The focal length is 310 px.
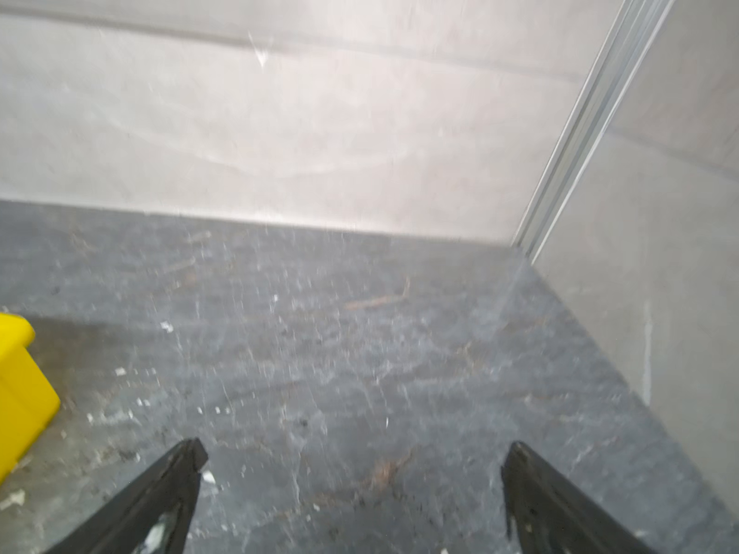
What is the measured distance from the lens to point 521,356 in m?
0.333

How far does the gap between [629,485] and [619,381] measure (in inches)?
4.37

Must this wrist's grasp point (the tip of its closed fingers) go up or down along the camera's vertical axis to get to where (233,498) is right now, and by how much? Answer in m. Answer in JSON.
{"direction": "down", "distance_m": 0.083}

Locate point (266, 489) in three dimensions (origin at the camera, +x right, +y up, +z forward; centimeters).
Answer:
(-6.8, -13.1, 20.3)

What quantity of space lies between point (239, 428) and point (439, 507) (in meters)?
0.151

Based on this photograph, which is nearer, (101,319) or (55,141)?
(101,319)

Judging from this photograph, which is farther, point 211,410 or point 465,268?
point 465,268

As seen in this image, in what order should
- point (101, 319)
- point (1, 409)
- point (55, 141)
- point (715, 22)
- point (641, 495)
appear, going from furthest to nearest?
point (55, 141)
point (715, 22)
point (101, 319)
point (641, 495)
point (1, 409)

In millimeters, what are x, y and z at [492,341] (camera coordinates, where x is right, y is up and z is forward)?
(132, -65, 341)

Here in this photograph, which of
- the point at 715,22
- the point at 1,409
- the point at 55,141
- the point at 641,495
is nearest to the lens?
the point at 1,409

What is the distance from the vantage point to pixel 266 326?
1.010ft

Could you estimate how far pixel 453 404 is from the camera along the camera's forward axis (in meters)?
0.275

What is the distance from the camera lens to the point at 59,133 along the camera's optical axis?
39.0cm

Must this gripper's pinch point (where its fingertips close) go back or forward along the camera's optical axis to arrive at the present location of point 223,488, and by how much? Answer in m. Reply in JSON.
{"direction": "forward", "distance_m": 0.105}

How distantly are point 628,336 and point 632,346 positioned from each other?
0.010 metres

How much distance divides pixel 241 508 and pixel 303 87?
0.415 meters

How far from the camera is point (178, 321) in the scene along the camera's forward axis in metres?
0.295

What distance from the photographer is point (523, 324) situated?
0.372m

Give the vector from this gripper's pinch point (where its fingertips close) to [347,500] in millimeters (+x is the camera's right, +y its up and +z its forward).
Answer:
(-10, -89, 112)

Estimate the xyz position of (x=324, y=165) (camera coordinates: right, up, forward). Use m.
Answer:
(-0.066, 0.151, 0.447)

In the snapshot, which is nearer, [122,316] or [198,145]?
[122,316]

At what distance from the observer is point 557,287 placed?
0.478 m

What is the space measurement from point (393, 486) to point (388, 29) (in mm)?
442

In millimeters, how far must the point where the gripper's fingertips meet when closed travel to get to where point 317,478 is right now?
147

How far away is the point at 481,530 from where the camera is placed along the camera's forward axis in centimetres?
20.7

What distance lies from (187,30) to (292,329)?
349mm

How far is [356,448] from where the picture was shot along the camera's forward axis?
23.3cm
